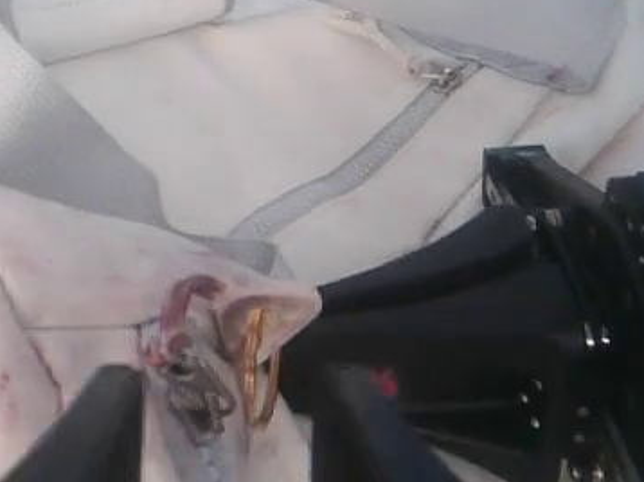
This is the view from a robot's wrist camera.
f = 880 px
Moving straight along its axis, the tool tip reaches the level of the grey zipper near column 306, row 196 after 7 inches.
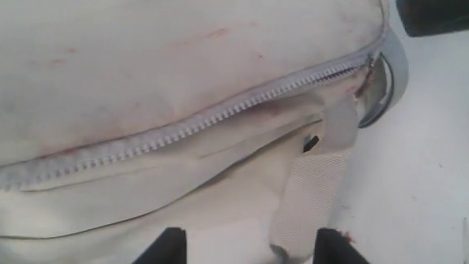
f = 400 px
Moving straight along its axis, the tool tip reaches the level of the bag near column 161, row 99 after 4 inches.
